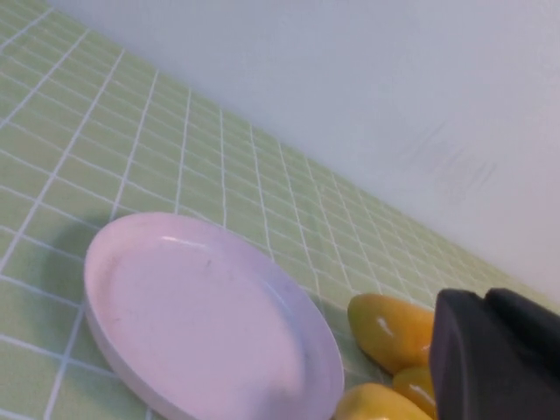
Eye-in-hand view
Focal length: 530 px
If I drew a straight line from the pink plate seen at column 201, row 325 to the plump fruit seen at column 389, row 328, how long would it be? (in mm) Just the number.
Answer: 151
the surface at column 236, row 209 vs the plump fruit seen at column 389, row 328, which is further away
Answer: surface at column 236, row 209
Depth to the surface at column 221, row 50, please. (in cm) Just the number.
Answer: 69
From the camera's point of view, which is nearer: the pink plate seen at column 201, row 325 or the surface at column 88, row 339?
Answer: surface at column 88, row 339
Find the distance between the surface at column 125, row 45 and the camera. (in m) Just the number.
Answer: 0.69
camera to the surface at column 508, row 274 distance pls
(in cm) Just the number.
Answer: 87
